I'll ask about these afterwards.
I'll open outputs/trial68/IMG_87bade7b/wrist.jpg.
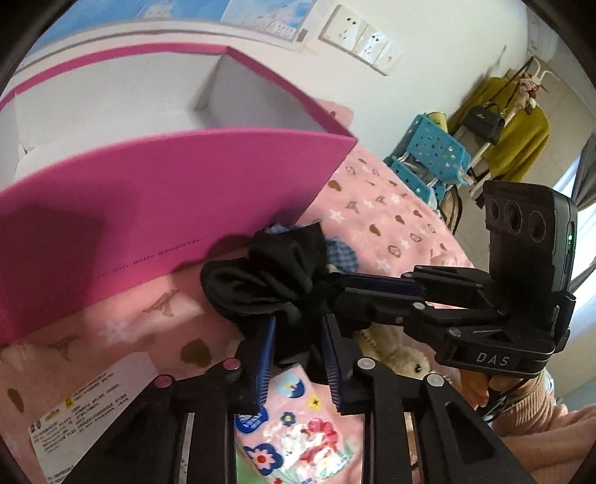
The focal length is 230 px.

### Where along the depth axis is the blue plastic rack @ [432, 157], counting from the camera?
66.9 cm

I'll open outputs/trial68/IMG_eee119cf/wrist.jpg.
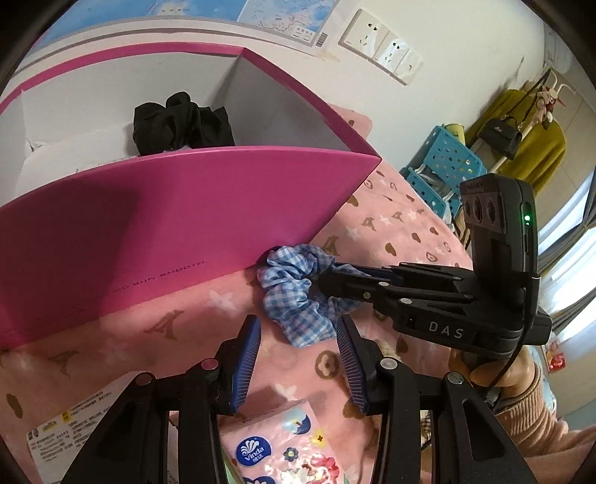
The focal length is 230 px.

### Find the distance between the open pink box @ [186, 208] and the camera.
7.7 cm

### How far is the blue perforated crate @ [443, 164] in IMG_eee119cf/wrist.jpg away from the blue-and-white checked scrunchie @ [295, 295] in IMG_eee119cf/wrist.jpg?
81.6 cm

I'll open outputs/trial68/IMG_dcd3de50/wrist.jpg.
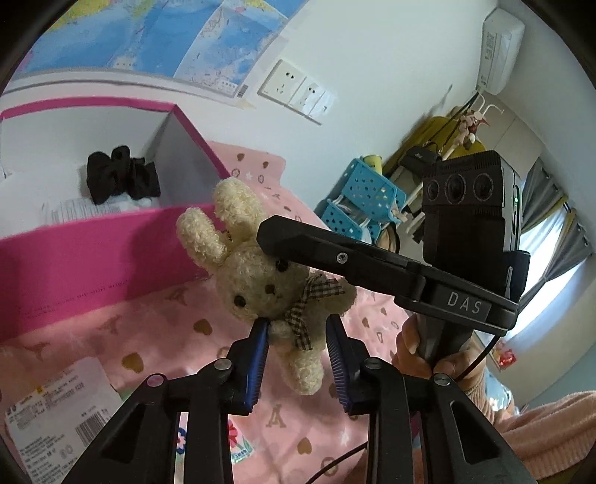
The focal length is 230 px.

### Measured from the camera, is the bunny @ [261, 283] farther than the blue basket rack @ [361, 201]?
no

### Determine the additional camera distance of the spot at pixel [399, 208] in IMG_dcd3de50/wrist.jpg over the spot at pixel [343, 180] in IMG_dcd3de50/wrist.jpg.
15.6 cm

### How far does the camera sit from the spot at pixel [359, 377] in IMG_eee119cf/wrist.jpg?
7.5 cm

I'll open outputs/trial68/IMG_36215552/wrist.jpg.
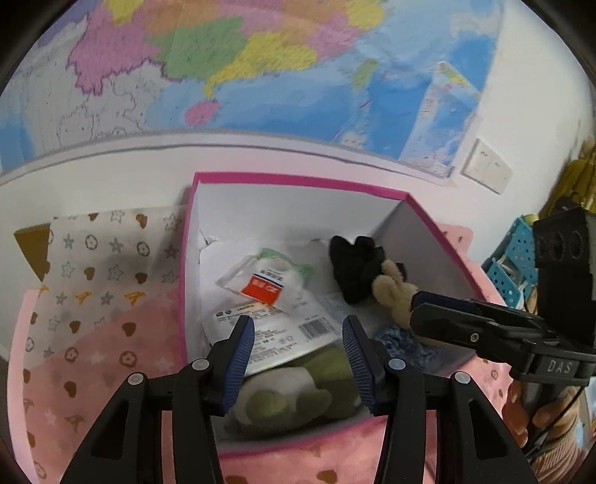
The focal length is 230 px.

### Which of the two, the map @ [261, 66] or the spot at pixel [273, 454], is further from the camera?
the map @ [261, 66]

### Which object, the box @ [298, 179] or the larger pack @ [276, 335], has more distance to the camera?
the box

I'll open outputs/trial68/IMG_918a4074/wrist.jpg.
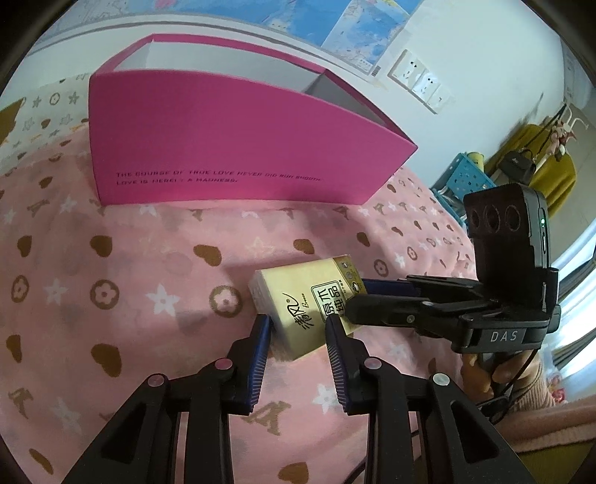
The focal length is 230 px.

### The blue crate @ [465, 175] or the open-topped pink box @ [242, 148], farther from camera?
the blue crate

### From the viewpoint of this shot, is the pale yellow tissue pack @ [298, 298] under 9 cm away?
no

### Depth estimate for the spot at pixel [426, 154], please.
63.8 cm

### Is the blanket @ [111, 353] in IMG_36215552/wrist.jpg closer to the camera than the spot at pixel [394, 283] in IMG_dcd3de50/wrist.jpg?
no

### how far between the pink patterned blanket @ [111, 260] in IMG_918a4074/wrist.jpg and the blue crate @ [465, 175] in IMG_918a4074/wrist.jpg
104.4 cm

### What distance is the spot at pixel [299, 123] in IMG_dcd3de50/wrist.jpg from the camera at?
49.6 cm

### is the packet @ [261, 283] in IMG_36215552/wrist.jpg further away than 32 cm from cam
no

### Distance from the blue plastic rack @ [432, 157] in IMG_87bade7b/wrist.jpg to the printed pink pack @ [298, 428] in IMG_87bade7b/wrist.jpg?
88.5 cm

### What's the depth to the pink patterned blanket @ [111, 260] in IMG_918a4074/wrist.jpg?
11.0 cm

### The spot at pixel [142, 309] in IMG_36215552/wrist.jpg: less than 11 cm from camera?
no

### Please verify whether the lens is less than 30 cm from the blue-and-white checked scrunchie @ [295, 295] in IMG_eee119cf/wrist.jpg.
yes

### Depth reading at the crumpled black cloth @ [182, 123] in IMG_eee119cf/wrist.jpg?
14.5 cm

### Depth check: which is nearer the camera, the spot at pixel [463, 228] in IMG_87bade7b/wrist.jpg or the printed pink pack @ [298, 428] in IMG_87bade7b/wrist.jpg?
the printed pink pack @ [298, 428] in IMG_87bade7b/wrist.jpg

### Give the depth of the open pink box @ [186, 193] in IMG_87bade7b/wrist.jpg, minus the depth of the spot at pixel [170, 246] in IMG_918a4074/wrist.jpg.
-4.4 cm

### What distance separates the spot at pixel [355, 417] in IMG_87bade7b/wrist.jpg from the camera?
13.5 cm

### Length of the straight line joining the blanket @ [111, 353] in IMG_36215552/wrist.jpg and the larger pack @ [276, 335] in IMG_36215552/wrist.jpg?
17.4 cm

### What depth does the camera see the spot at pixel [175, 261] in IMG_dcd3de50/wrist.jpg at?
17.9 cm

